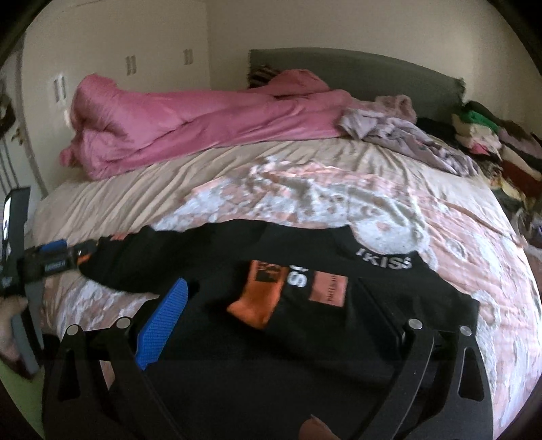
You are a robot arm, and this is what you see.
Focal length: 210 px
What is the direct line distance between the spot at (231, 354) and the spot at (381, 124) (cm)? A rough figure will do.
=> 102 centimetres
Which one is less deep in the scene, the spot at (231, 354) or the spot at (369, 182)?
=> The spot at (231, 354)
The spot at (328, 137) — depth (cm)? A rough figure will do.
=> 81 centimetres
How far does the spot at (170, 298) lie from the point of view of this shot (cm)? A rough figure will do.
=> 9 centimetres
Please verify whether the lens is less than 40 centimetres from the spot at (381, 124). Return a boolean.
=> False
